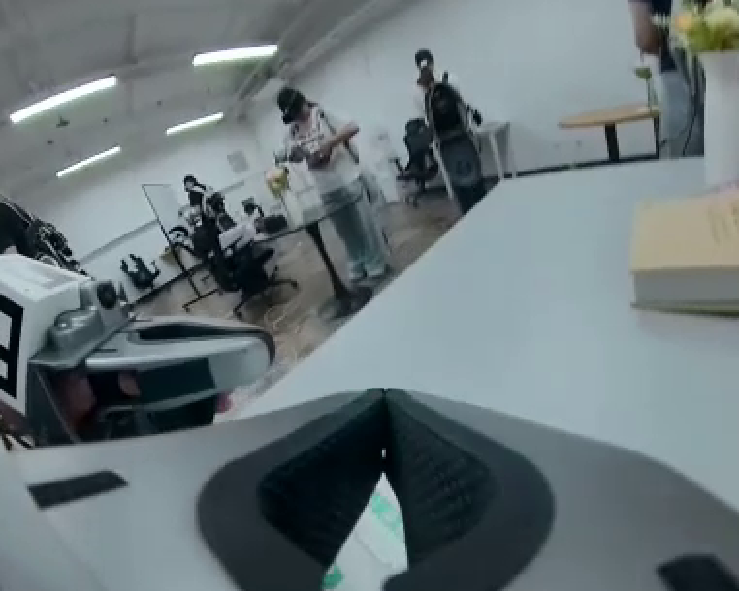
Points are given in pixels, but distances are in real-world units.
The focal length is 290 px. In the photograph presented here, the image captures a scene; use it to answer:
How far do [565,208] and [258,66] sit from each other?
5.702 metres

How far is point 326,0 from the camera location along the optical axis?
10.257ft

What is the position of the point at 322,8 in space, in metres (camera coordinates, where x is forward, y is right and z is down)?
(3.288, -0.814, -4.441)

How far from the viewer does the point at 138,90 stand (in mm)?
3523

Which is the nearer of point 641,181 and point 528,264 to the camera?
point 528,264

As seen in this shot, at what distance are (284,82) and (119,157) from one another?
12.012 feet

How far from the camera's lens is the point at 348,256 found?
2615 millimetres

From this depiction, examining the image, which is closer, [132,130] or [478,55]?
[478,55]

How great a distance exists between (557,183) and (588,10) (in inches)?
134.50

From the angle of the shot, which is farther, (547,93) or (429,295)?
(547,93)

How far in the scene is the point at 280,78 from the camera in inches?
185.22

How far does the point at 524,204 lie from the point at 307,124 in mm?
1878

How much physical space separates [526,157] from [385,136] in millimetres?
2235

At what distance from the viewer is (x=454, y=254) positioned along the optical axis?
509 mm

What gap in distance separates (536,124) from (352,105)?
10.308 feet

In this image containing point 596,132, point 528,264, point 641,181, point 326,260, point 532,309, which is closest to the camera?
point 532,309

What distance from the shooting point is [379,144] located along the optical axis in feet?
14.138

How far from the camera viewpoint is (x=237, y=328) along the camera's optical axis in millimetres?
187

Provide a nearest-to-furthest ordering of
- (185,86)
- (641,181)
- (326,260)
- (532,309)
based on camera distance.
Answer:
(532,309)
(641,181)
(326,260)
(185,86)

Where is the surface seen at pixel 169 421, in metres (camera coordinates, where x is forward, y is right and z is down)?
(0.157, -0.119, 0.079)

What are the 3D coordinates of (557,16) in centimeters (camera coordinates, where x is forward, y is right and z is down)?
(197.1, 207.4, -300.4)

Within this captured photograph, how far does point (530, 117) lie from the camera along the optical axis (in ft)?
9.512

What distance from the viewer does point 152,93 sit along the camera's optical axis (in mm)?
3864
